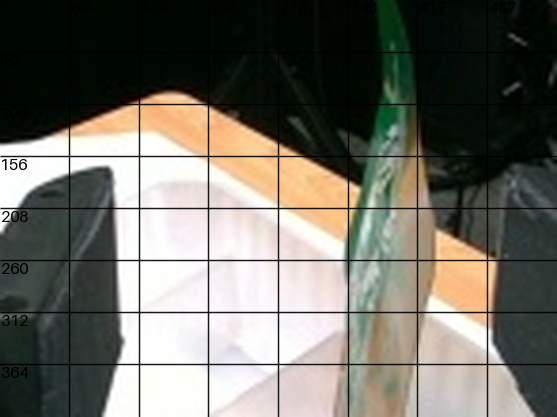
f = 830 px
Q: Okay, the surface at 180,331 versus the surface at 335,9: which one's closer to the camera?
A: the surface at 180,331
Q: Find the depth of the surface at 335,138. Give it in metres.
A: ~1.659 m
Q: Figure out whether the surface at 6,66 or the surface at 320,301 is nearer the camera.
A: the surface at 320,301
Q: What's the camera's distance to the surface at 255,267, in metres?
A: ~0.411 m
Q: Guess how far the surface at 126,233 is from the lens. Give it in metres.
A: ~0.407 m
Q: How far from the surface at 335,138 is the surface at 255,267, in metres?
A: ~1.265 m
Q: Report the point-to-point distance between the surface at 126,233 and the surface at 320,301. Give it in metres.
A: ~0.101 m
